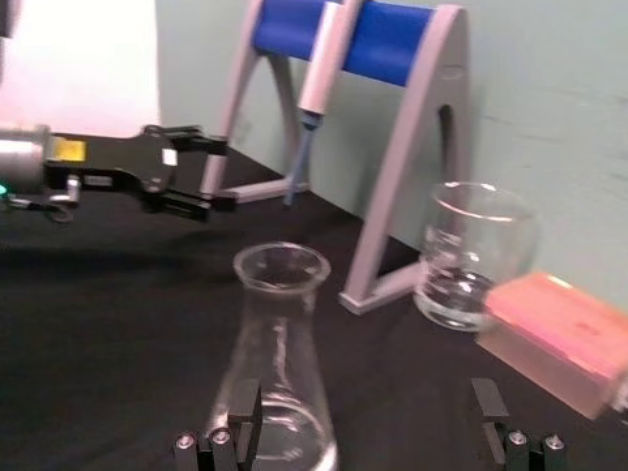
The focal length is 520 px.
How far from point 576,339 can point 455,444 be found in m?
0.127

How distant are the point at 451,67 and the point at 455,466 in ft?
1.015

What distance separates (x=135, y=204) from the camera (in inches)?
25.84

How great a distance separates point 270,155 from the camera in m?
0.838

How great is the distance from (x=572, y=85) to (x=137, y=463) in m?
0.440

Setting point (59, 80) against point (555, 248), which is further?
point (59, 80)

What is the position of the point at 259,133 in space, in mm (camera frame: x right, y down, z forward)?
(-89, -168, 852)

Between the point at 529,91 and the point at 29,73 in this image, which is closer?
the point at 529,91

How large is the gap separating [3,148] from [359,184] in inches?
16.16

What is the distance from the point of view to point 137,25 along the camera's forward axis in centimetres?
105.6

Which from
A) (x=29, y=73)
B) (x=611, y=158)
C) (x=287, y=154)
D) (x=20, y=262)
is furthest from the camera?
(x=29, y=73)

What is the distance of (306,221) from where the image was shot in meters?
0.664

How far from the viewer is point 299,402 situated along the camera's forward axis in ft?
0.854

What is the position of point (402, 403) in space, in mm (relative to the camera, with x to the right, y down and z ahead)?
(66, 125, 378)

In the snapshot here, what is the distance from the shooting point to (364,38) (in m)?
0.478

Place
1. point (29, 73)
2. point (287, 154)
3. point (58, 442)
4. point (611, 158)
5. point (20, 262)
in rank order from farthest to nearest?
point (29, 73)
point (287, 154)
point (20, 262)
point (611, 158)
point (58, 442)

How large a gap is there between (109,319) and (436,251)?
11.32 inches

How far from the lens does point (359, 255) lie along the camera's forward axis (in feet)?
1.552

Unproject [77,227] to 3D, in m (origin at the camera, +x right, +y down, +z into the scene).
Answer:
(-0.264, -0.009, 0.587)

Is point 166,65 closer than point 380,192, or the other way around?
point 380,192

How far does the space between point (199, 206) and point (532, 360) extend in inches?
11.67

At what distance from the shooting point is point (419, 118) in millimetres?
428

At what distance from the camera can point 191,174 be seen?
785 millimetres
